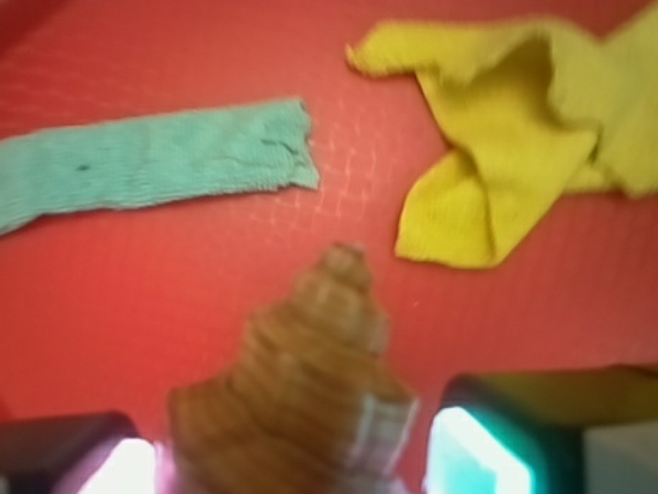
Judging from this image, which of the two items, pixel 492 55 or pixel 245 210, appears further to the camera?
pixel 245 210

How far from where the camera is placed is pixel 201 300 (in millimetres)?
192

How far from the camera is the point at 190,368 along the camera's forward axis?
193 millimetres

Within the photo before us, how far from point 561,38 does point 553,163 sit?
41 mm

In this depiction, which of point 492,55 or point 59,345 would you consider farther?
point 59,345

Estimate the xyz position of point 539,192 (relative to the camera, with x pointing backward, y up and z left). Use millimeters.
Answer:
(-171, 20, -75)

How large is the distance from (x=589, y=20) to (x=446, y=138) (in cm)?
7.6

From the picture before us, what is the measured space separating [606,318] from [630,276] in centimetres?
2.0

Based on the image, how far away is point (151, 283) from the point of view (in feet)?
0.629

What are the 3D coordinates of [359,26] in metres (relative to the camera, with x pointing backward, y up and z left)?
(-0.189, 0.088, -0.012)

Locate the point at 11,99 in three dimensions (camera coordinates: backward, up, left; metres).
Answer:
(-0.190, 0.065, 0.137)

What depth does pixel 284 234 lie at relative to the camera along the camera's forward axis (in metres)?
0.191

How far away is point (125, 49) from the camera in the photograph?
0.621ft

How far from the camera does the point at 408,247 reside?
0.593 ft

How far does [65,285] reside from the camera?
0.192m

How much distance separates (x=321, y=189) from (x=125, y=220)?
0.083m

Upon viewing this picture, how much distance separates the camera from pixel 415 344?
0.631ft

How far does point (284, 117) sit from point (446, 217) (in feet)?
0.238

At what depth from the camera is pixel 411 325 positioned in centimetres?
19.2

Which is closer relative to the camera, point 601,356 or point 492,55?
point 492,55

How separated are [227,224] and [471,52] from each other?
4.39 inches
